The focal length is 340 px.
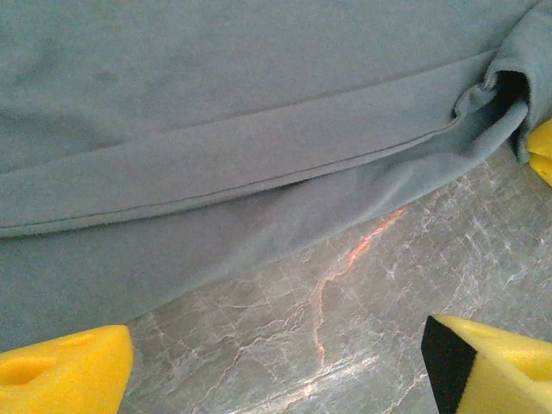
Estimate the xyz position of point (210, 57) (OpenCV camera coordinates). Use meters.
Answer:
(-0.033, -0.083, 0.185)

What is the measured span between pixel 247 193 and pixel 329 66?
0.10m

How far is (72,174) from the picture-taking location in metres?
0.15

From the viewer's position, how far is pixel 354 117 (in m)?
0.21

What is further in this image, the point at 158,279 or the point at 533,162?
the point at 533,162

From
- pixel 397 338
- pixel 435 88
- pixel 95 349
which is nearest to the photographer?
pixel 95 349

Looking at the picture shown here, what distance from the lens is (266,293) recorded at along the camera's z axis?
0.573 ft

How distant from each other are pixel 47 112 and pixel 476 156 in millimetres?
250

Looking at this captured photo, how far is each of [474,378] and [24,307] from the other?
16.3cm

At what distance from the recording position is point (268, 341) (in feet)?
0.56

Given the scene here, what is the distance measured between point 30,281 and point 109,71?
105 millimetres

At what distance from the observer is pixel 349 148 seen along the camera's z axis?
205 millimetres

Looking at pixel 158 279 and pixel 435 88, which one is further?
pixel 435 88

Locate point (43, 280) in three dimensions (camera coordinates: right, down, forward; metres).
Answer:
(-0.098, 0.031, 0.145)

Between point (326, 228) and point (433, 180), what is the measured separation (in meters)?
0.09

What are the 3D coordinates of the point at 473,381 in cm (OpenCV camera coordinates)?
(4.3, 3.7, 7.2)

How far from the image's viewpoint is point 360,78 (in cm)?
21.7

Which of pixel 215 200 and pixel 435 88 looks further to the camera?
pixel 435 88

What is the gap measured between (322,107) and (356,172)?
0.04 metres

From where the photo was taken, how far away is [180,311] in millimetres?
160

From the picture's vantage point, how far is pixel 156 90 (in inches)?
6.81

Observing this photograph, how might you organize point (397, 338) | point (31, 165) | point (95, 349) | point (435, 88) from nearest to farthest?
1. point (95, 349)
2. point (31, 165)
3. point (397, 338)
4. point (435, 88)

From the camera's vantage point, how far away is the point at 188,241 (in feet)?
0.55
